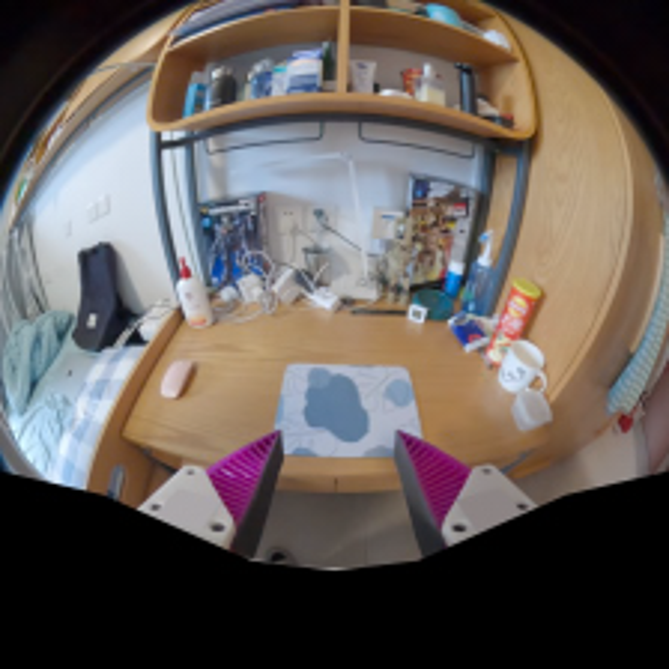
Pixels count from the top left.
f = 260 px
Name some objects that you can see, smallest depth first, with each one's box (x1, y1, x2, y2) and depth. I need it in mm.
- red chip canister: [487, 278, 541, 367]; 437 mm
- white mug: [499, 340, 547, 394]; 440 mm
- blue patterned mouse pad: [275, 364, 421, 457]; 476 mm
- pink computer mouse: [161, 361, 194, 397]; 499 mm
- white pump bottle: [176, 257, 215, 329]; 603 mm
- clear blue spray bottle: [463, 230, 493, 317]; 626 mm
- white power adapter: [272, 269, 302, 305]; 712 mm
- white power adapter: [305, 287, 340, 311]; 713 mm
- white power adapter: [236, 275, 263, 302]; 735 mm
- white power adapter: [218, 287, 242, 302]; 777 mm

